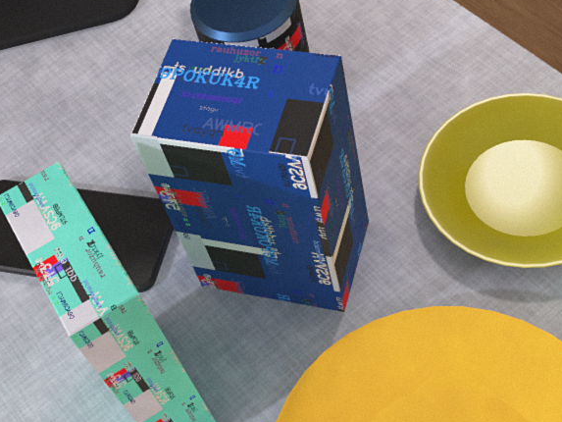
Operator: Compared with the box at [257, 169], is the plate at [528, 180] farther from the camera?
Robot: Yes.
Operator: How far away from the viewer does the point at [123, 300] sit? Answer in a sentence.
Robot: The point at [123, 300] has a depth from the camera of 449 mm.
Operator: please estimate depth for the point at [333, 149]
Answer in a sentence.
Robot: The camera's distance to the point at [333, 149] comes out to 545 mm.
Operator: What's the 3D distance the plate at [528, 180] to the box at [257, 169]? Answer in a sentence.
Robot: The 3D distance between the plate at [528, 180] and the box at [257, 169] comes to 233 mm.
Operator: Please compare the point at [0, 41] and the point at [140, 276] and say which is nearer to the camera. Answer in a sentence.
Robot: Between the point at [140, 276] and the point at [0, 41], the nearer to the camera turns out to be the point at [140, 276].
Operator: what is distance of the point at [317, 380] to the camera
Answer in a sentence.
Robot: The scene depth at the point at [317, 380] is 593 mm.
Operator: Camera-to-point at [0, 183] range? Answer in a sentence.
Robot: The distance between the lens and the point at [0, 183] is 734 mm.
